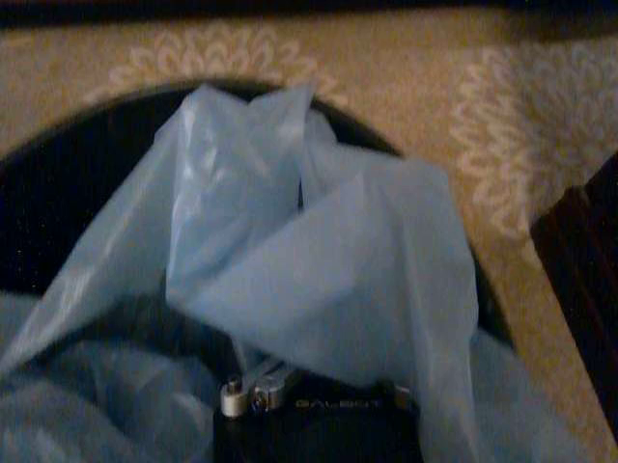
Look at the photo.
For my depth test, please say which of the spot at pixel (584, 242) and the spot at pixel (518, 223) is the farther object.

The spot at pixel (518, 223)

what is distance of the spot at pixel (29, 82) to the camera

0.516 m

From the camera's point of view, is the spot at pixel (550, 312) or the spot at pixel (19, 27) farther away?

The spot at pixel (19, 27)

